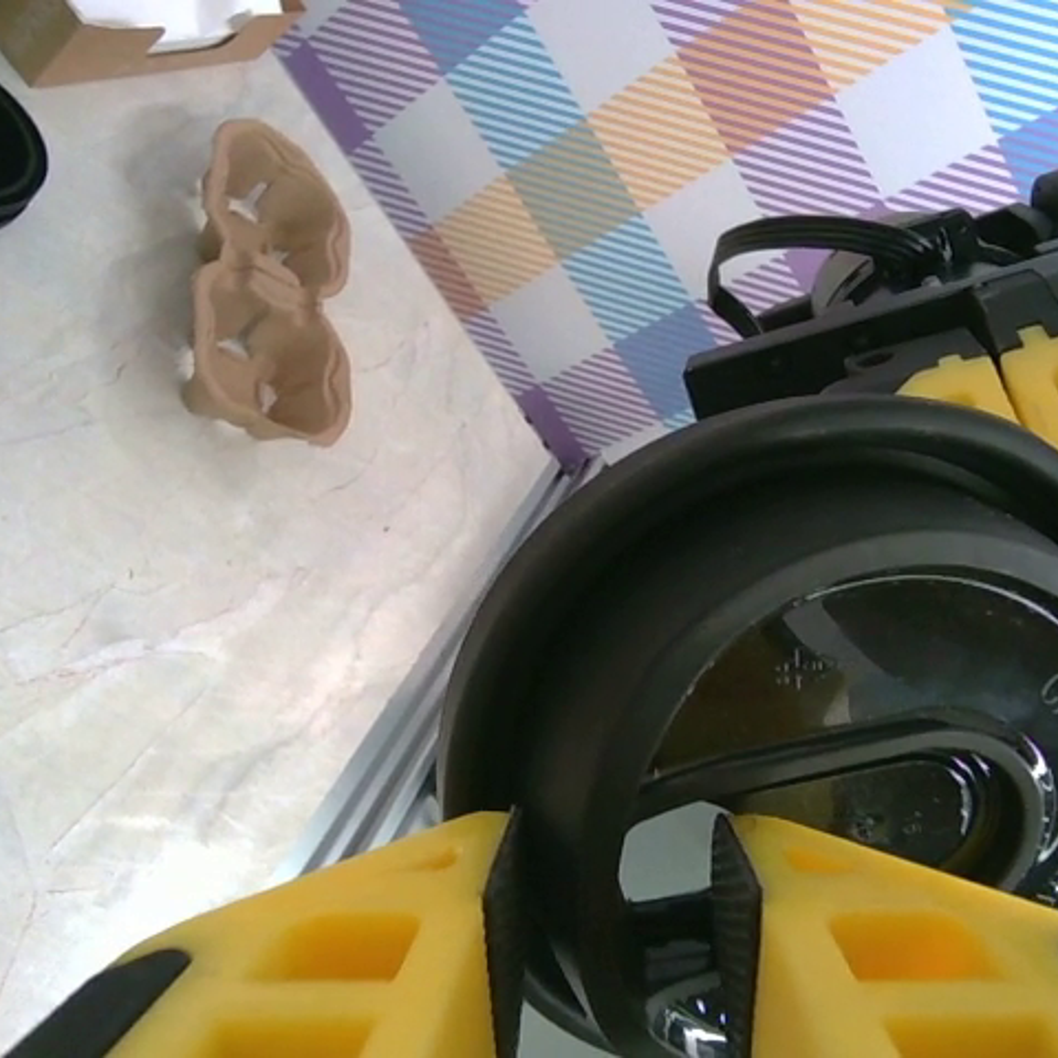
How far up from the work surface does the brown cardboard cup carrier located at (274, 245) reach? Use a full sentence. As it sits, the brown cardboard cup carrier located at (274, 245) is 45 mm tall.
